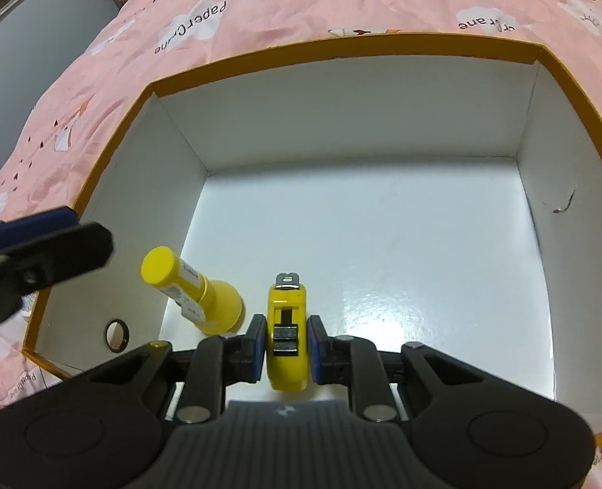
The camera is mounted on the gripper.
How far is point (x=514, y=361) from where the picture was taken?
16.0 centimetres

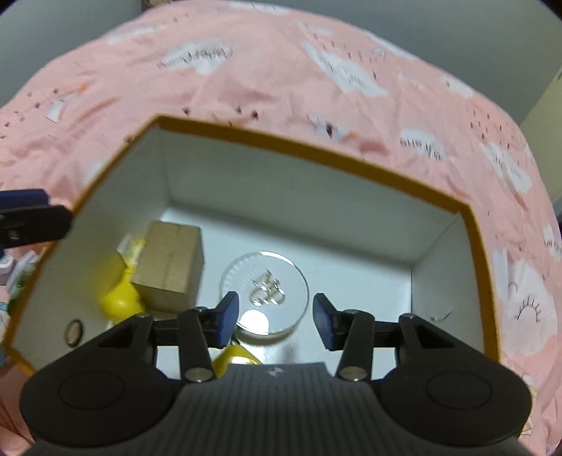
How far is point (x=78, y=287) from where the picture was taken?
14.2 centimetres

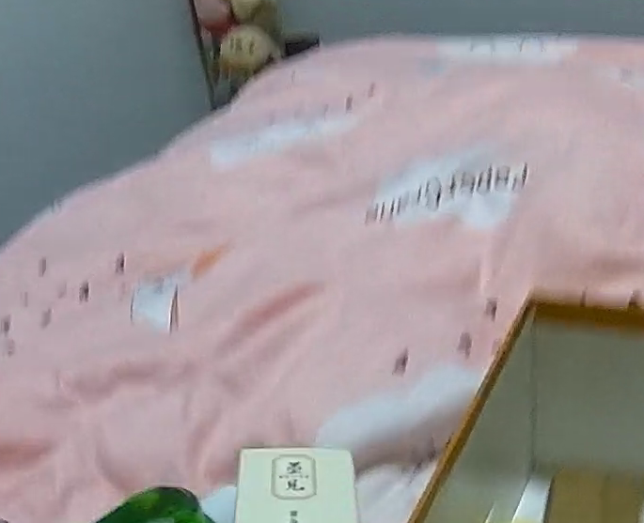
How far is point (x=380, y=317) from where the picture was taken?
48.4 centimetres

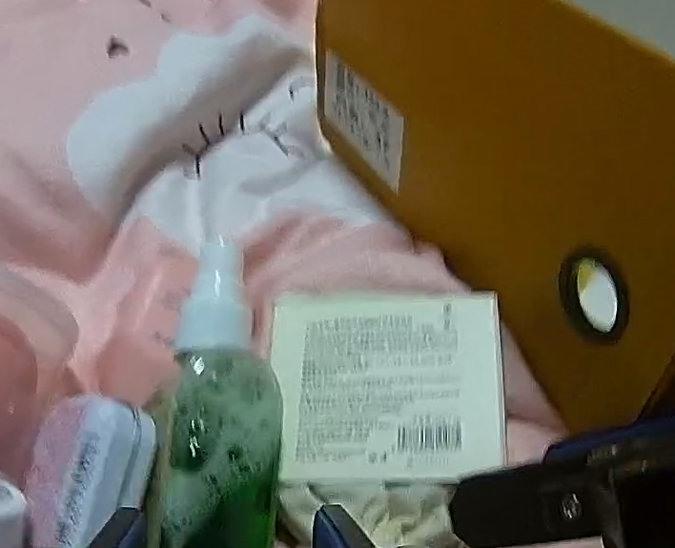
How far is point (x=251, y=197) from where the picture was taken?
28.9 centimetres

